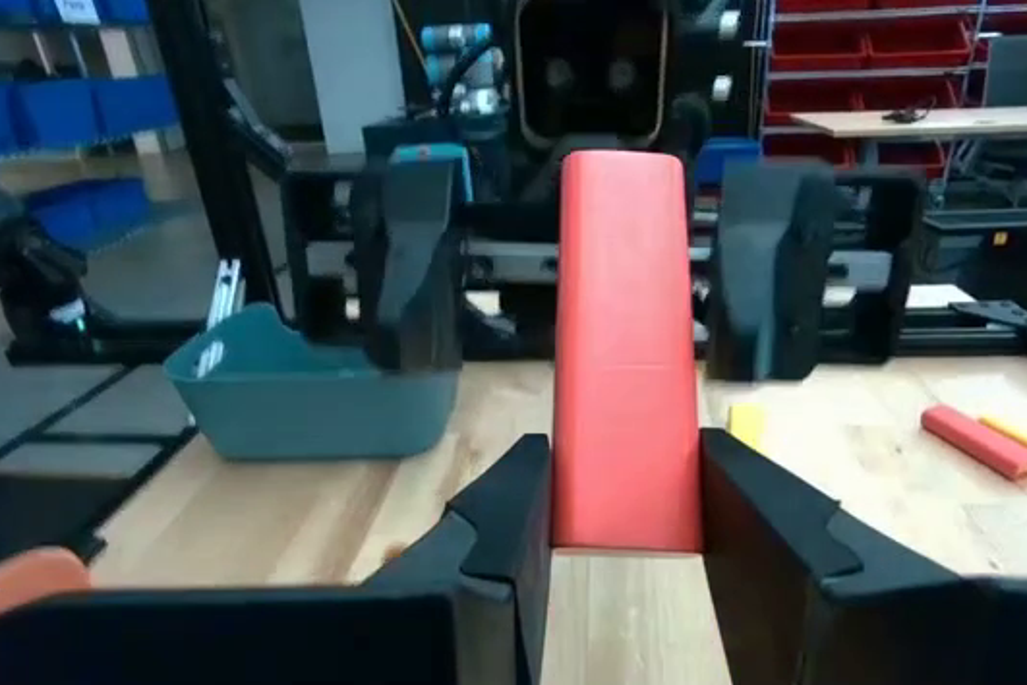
**Question:** Width across the red block at (625, 374), please. [inches]
**Answer:** 0.9

**Question:** closer one? the red block at (625, 374) / the small yellow wooden block at (745, 413)
**Answer:** red block

**Question:** What is the true 3D distance from the small yellow wooden block at (745, 413) to the red block at (625, 374) (inches)?
**Answer:** 15.6

